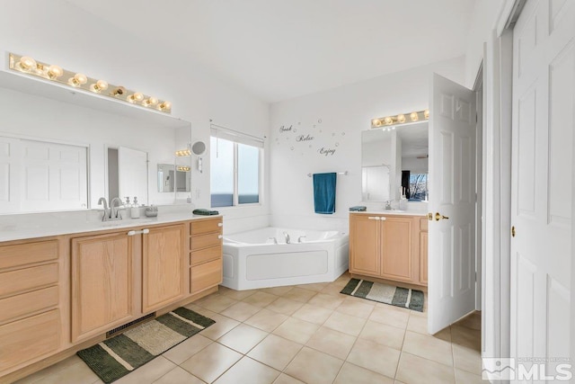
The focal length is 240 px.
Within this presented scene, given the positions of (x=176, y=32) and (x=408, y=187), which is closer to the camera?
(x=176, y=32)

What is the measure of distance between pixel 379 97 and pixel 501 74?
7.08 ft

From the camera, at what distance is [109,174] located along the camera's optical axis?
222 centimetres

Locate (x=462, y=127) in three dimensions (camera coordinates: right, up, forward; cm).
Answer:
(148, 55, 205)

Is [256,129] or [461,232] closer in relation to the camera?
[461,232]

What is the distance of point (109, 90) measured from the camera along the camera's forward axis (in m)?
2.26

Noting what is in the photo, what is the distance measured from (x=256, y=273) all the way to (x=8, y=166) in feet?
7.39

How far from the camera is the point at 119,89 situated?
231cm

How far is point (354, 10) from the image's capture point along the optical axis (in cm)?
210

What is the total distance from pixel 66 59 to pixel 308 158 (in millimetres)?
2962

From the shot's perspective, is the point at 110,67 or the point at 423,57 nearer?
the point at 110,67

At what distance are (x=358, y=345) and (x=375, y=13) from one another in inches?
108

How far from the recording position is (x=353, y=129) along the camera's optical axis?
11.6 ft

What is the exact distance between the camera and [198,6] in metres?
2.05

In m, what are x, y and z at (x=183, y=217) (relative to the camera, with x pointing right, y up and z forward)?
(-1.05, -0.26, 2.46)

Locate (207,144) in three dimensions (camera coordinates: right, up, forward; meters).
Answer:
(-1.07, 0.64, 3.24)

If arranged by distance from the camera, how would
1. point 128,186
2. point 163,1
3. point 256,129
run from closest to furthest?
point 163,1 → point 128,186 → point 256,129

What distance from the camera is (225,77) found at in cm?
335

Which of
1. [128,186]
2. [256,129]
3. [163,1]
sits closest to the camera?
[163,1]

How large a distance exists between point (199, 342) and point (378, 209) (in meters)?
2.61

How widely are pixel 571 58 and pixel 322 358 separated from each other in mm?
1883

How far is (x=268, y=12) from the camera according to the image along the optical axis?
2.12 metres

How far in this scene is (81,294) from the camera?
1.65 metres
